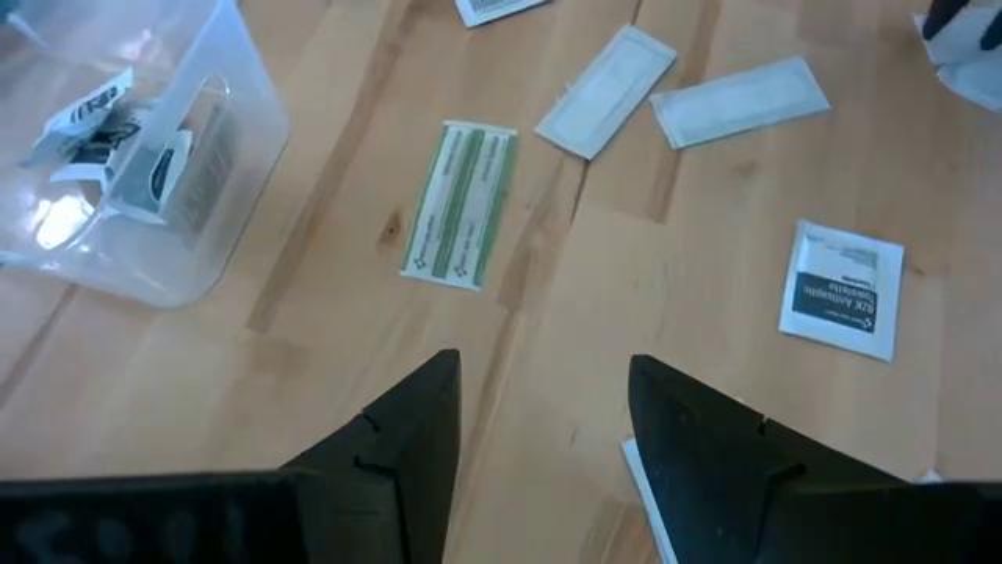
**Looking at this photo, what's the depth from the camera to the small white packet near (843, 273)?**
about 0.234 m

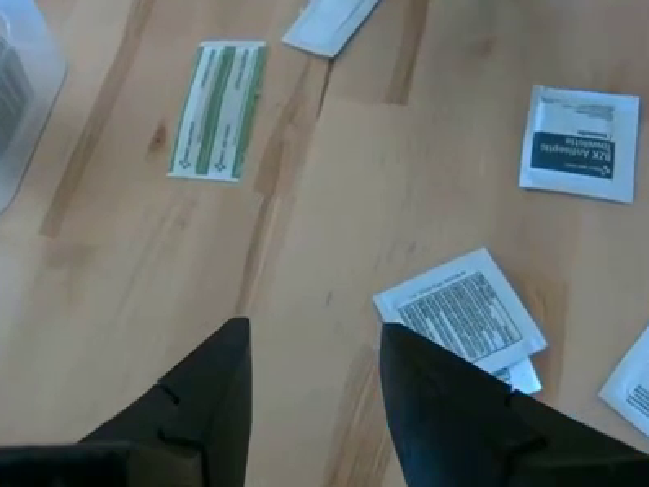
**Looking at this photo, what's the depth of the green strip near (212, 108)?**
about 0.292 m

